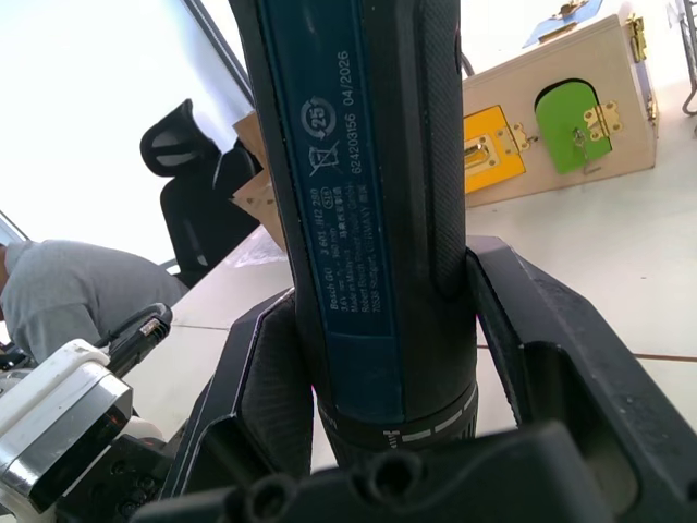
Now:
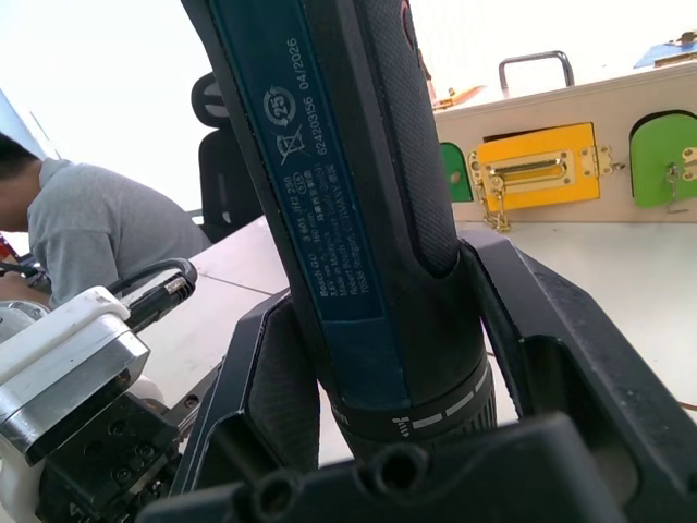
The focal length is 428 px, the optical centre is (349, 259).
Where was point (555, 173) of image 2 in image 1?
[480, 158]
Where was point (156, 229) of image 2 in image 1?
[131, 288]
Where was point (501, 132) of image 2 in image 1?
hidden
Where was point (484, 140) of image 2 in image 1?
hidden
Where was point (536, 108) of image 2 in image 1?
hidden
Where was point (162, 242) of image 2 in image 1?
[141, 300]
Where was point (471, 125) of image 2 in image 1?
hidden
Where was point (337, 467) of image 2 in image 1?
on the gripper
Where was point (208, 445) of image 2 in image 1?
on the gripper
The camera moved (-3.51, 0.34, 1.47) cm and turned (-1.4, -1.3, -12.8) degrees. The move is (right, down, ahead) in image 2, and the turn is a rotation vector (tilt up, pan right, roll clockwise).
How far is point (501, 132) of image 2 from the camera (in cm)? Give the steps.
In image 1: hidden, so can't triangulate
Depth by eye ≈ 40.1 cm
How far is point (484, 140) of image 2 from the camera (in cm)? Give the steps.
In image 1: hidden, so can't triangulate
Depth by eye ≈ 41.3 cm
